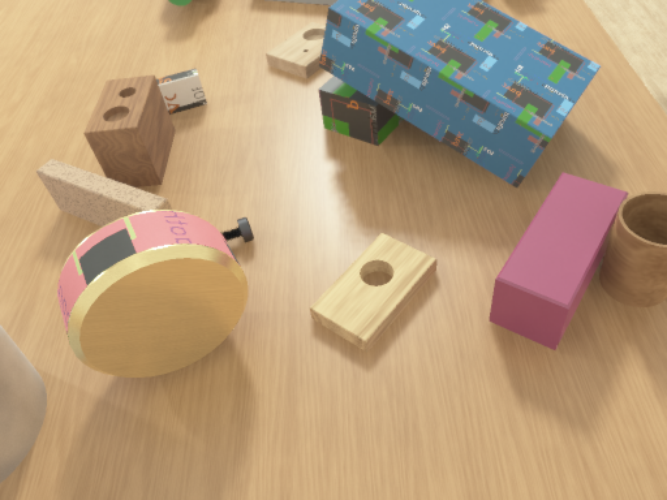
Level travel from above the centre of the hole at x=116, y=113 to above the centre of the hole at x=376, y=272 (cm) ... 20.4
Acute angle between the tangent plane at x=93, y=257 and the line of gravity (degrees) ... 68
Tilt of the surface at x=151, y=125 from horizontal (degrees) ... 90
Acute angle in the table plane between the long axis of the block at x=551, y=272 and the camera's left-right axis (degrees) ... 55
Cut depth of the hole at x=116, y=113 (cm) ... 0.5
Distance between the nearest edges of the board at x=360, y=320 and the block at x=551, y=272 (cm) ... 4.0
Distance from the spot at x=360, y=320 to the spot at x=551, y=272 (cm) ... 9.7
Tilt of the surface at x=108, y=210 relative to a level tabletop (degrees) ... 90
